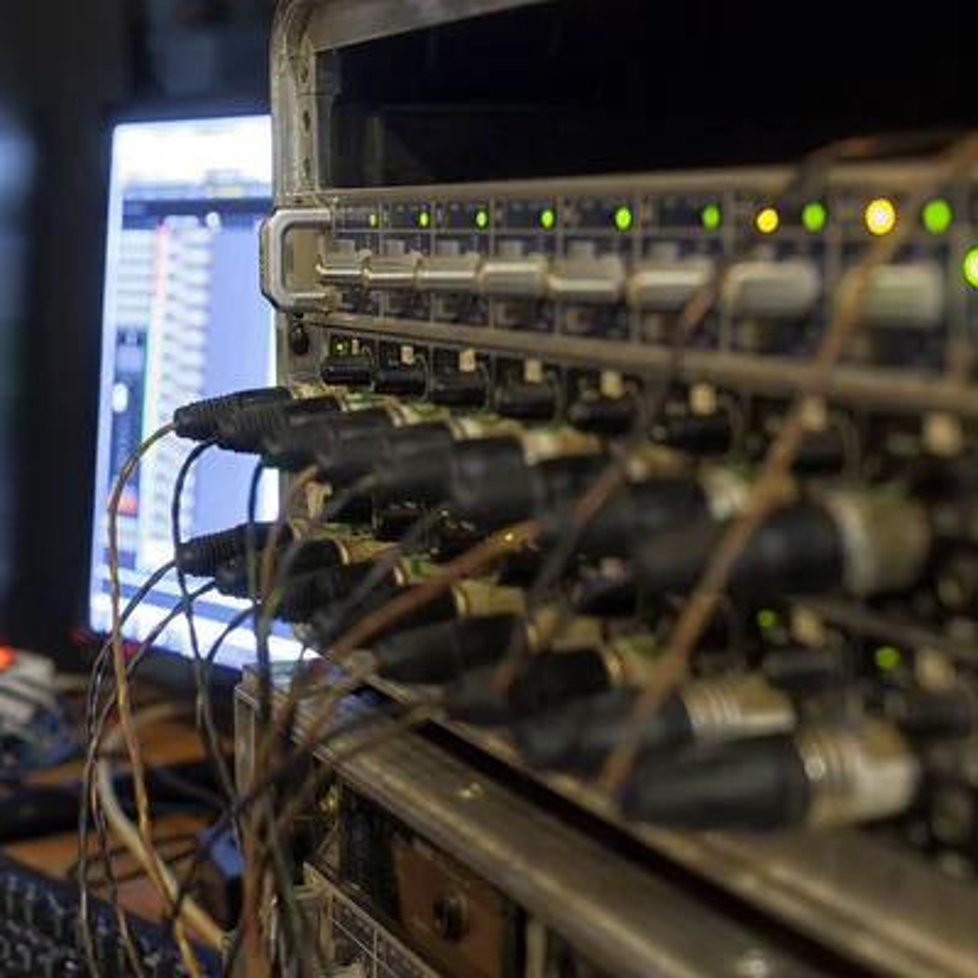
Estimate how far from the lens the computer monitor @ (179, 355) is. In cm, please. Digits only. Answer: 151.8
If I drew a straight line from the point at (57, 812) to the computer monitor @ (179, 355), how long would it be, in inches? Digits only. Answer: 10.8
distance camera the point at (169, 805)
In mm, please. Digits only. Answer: 1492
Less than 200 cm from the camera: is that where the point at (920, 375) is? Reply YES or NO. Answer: YES
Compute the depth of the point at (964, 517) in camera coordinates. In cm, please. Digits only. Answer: 86.7
